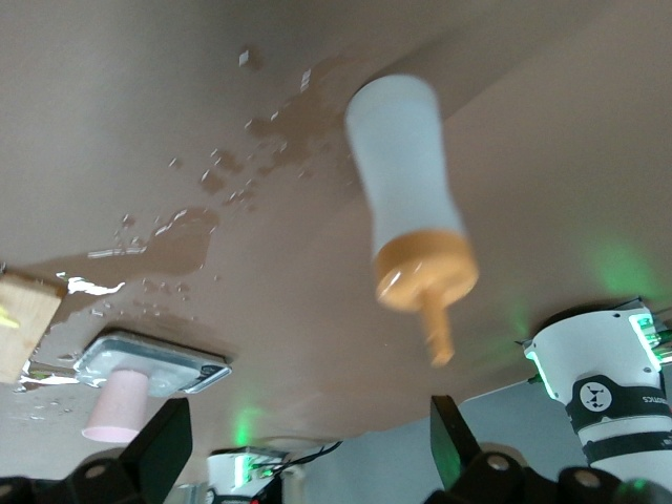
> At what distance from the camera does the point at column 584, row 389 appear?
Somewhere near 542 mm.
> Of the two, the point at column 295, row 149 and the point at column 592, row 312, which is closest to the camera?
Should be the point at column 295, row 149.
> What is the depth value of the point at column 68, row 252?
It's 429 mm away.
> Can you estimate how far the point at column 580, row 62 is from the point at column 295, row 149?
I'd say 219 mm.
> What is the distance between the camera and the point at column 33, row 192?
I'd estimate 359 mm.
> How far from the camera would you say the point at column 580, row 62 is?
Roughly 286 mm.
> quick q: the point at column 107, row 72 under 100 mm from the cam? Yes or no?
no
